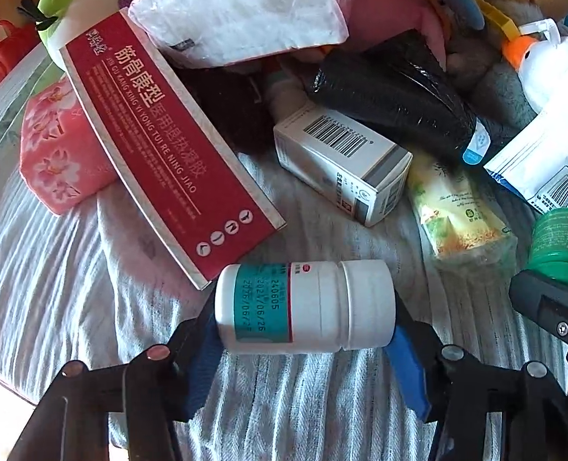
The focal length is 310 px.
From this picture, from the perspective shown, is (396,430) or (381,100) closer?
(396,430)

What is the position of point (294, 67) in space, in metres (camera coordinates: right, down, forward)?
(0.005, -0.087, 0.146)

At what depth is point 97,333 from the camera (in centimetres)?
13.0

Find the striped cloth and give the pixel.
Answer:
(30,256)

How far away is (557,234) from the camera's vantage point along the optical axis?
0.094 metres

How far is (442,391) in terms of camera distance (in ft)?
0.210

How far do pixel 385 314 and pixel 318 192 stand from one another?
0.079m

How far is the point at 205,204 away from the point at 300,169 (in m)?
0.053

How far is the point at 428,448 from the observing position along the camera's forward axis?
0.304ft

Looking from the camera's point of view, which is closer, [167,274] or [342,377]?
[342,377]

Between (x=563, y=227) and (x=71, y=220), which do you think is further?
(x=71, y=220)

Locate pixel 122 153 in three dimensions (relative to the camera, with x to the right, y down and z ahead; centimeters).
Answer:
(-7.0, -3.2, 11.5)

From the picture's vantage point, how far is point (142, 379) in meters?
0.066

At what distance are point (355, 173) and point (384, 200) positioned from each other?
1.9cm

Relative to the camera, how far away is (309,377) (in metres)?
0.115

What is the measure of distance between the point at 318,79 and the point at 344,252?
0.084 meters

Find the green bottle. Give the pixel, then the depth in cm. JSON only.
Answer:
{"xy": [564, 250], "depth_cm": 8.7}

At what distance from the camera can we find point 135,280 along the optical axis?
0.138 metres

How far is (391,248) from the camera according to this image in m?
0.137
